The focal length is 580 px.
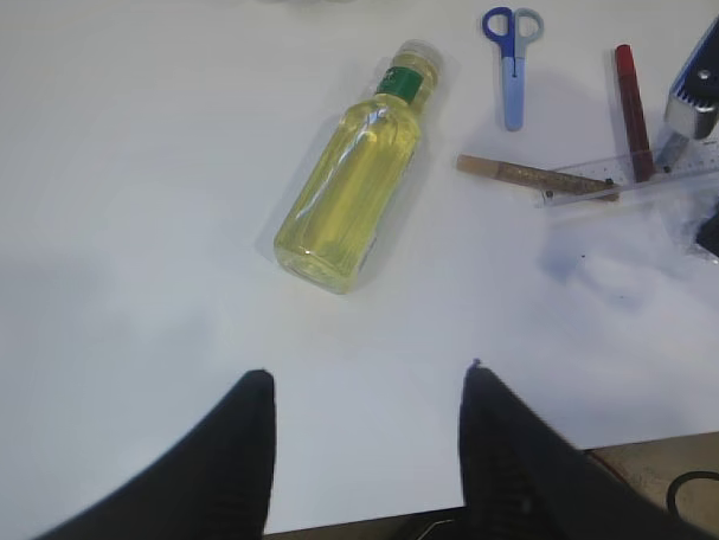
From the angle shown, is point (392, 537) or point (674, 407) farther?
point (392, 537)

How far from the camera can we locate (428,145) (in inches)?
18.77

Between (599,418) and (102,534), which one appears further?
(599,418)

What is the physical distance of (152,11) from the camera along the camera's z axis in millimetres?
505

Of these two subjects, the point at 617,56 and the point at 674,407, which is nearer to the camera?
the point at 674,407

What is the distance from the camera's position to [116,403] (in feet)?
1.326

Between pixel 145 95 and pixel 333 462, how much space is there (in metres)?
0.327

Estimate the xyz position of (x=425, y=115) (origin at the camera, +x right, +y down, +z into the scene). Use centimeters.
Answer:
(5.6, -12.9, 48.5)

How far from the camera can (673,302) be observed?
44.4 cm

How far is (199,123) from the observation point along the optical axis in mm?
474

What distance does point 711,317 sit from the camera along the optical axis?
44.1 centimetres

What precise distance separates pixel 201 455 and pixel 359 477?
0.332 meters

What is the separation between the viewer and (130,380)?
0.409m

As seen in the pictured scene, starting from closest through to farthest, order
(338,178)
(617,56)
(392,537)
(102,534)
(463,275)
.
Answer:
(102,534) < (338,178) < (463,275) < (617,56) < (392,537)

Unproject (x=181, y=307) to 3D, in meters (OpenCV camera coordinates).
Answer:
(-0.130, 0.027, 0.427)

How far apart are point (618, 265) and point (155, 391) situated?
0.354 m

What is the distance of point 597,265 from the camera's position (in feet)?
1.476

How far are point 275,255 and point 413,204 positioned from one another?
0.116m

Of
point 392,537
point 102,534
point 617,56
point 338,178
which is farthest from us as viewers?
point 392,537

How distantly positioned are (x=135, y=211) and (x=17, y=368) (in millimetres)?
137

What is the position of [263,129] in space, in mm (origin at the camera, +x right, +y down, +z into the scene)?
(-79, -115, 475)

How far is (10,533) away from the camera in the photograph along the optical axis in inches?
14.85

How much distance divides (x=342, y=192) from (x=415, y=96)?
10.2 centimetres
